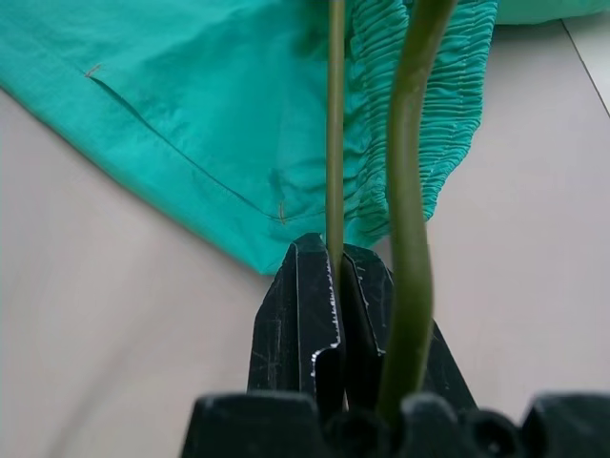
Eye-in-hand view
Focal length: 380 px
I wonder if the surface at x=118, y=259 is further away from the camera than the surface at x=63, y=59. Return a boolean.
false
